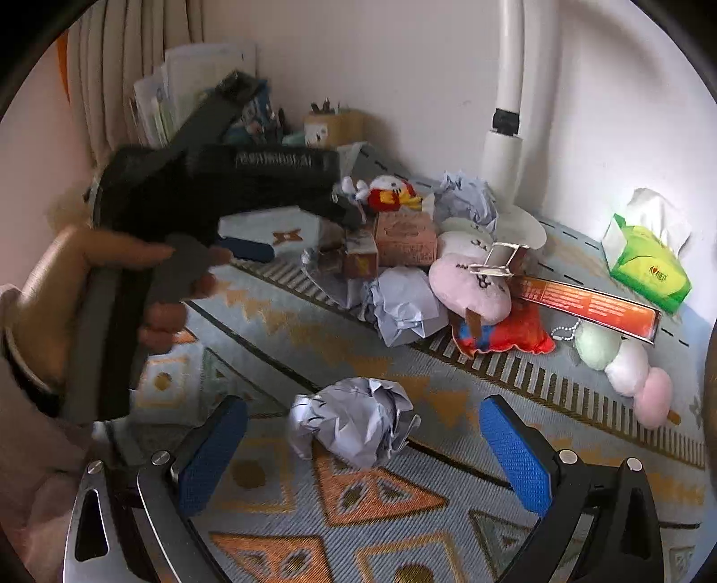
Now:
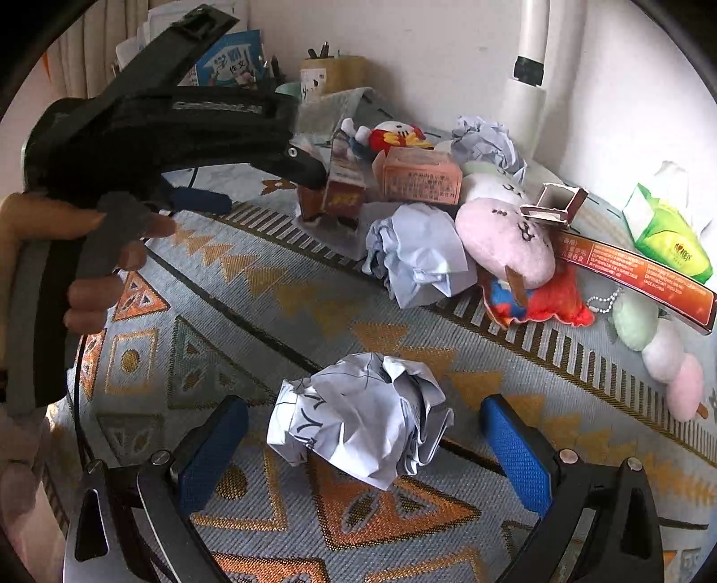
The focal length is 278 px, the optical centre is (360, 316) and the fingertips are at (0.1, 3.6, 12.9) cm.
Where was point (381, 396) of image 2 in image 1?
[366, 404]
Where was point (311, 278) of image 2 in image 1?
[316, 321]
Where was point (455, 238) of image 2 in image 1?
[427, 291]
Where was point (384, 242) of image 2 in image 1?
[374, 297]
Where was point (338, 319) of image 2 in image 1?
[338, 353]
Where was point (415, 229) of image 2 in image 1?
[396, 288]
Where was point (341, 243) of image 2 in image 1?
[339, 294]
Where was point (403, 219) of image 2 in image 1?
[387, 280]
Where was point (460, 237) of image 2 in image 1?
[431, 288]
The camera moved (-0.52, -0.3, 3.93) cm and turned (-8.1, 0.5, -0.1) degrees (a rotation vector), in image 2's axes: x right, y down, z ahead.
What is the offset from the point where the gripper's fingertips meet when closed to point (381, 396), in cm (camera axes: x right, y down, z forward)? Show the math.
Same point in image 1: (366, 404)
Lens distortion: small
Without the rotation = (366, 404) rotated by (8.1, -0.5, 0.1) degrees = (363, 362)
Shift in y = 362 - 396 = -34 px
Pixels from centre = 362 - 316 = 46 px
Depth = (focal length * move down - pixels from centre * move ahead) / shift = (278 * (-0.3) - 46 * 3.93) / (-34) = (-83.4 - 180.78) / (-34) = -264.18 / (-34) = 7.8 cm
Right of the camera = (x - centre x) * depth / focal length = (381 - 360) * 7.8 / 278 = 0.6 cm
Down from the camera = (y - centre y) * depth / focal length = (396 - 316) * 7.8 / 278 = 2.2 cm
Offset = (right, down, depth) - fingertips = (0.6, 2.2, 7.8) - (0.1, 3.6, 12.9) = (0.5, -1.4, -5.1) cm
Between the fingers? no
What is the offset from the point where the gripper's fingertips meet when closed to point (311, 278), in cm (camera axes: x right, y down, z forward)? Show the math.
Same point in image 1: (316, 321)
Lens distortion: small
Without the rotation = (316, 321) rotated by (8.1, -0.5, 0.1) degrees = (313, 281)
Shift in y = 281 - 278 = 3 px, too small to triangulate
Estimated depth: about 15.6 cm
Right of the camera = (x - centre x) * depth / focal length = (311 - 360) * 15.6 / 278 = -2.7 cm
Down from the camera = (y - centre y) * depth / focal length = (278 - 316) * 15.6 / 278 = -2.1 cm
Offset = (right, down, depth) - fingertips = (-2.7, -2.1, 15.6) - (0.1, 3.6, 12.9) = (-2.8, -5.7, 2.7) cm
Between the fingers? no
